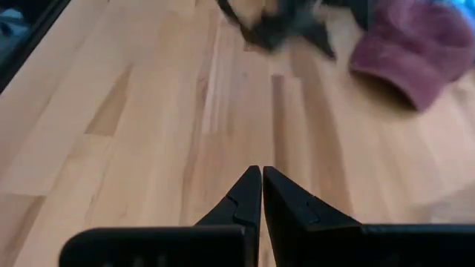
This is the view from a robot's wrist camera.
[request] Is the maroon hat at x=414, y=50 inside 50 cm of the manipulator's finger tips? (Y/N)
[reply] Y
